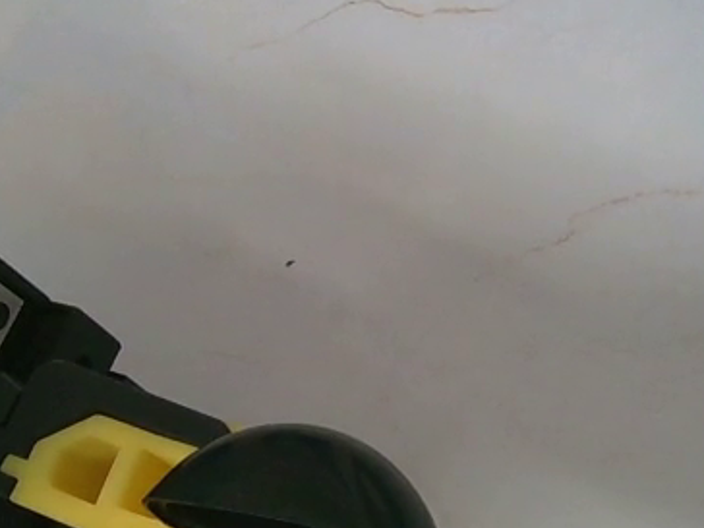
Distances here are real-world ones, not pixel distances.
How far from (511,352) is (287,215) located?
0.11 metres

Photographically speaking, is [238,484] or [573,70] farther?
[573,70]

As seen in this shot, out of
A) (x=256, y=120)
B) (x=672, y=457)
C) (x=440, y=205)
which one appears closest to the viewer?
(x=672, y=457)

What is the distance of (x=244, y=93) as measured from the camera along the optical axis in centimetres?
34.9

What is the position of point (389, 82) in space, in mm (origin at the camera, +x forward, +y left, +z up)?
(314, -15, 73)

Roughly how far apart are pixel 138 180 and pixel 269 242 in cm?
9.0

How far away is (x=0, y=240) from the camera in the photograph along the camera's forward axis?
381 mm

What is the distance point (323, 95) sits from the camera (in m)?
0.33

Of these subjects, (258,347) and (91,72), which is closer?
(258,347)

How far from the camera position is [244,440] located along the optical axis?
10.4 centimetres

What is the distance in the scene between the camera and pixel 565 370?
23.1 cm

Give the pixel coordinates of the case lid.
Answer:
(302,492)

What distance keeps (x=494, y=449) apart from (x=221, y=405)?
10.5cm

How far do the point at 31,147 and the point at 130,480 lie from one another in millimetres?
325

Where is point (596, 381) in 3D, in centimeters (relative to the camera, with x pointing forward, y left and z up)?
(22.5, -7.2, -3.5)

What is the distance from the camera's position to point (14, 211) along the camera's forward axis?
0.39 metres

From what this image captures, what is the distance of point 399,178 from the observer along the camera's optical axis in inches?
11.42

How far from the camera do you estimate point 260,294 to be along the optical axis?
0.965 ft
